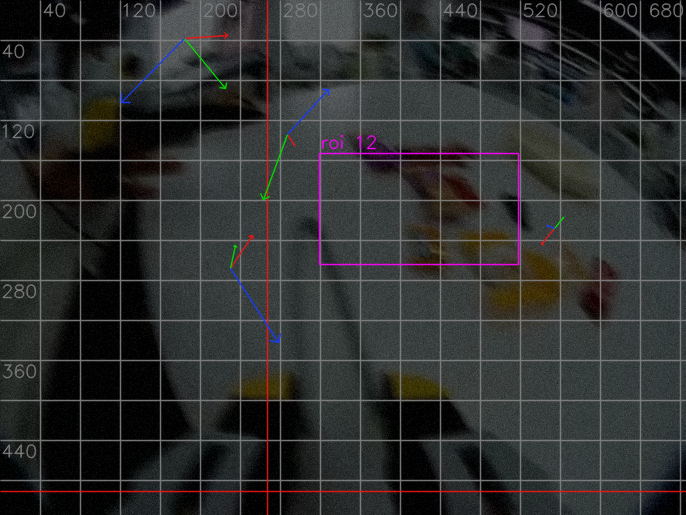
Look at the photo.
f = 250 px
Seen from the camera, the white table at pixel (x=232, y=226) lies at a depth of 19.8 cm.
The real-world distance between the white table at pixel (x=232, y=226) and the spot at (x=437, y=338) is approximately 17.9 cm.
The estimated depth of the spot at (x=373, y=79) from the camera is 303.2 cm.
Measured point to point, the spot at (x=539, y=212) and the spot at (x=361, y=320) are 23.9 cm apart.
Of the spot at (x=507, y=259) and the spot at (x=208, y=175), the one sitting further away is the spot at (x=208, y=175).
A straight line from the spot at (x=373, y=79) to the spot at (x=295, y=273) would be 394.6 cm long.
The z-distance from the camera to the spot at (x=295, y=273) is 16.6 cm.
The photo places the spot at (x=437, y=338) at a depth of 13.3 cm.
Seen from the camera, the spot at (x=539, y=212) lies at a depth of 21.6 cm.
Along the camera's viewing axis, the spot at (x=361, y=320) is 14.3 cm out.
